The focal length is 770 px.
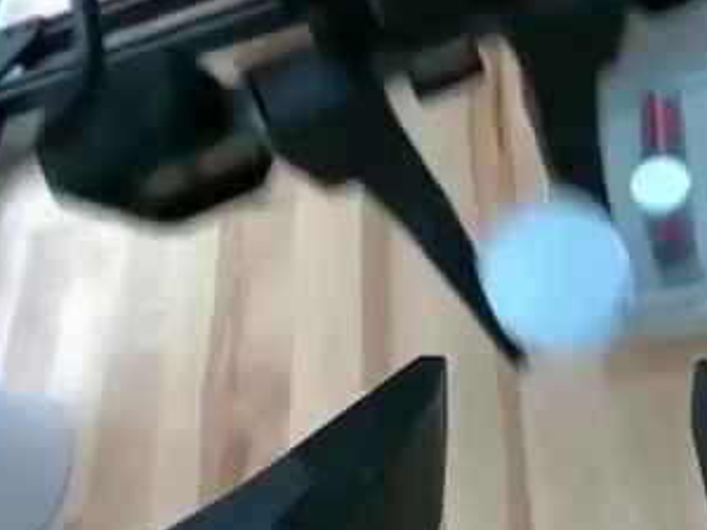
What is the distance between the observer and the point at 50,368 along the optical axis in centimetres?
53.5

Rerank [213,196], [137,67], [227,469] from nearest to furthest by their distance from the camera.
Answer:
[137,67] → [213,196] → [227,469]

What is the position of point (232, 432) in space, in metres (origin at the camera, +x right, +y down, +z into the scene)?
(-0.065, 0.094, 0.450)

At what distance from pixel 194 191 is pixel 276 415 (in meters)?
0.255

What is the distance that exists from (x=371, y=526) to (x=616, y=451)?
0.307 m

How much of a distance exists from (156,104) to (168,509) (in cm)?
32.2

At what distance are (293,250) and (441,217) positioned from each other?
0.307m

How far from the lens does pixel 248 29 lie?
574 millimetres

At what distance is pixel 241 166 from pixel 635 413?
0.235 metres

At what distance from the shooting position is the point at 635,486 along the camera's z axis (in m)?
0.334

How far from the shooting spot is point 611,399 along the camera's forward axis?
0.354 metres

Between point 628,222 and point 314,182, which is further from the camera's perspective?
point 628,222

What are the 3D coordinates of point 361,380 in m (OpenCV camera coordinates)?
(0.006, 0.063, 0.424)

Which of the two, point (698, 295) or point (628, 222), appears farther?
point (628, 222)

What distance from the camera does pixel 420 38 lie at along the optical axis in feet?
0.593

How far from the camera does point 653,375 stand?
349mm

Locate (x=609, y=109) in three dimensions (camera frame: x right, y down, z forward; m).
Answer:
(0.144, -0.088, 0.414)

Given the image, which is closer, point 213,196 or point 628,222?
point 213,196

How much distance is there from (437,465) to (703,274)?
12.01 inches

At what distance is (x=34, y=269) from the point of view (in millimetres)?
582

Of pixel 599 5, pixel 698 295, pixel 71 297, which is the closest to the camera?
pixel 599 5

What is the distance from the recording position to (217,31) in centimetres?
58.1

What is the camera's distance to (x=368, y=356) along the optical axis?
16.86 inches
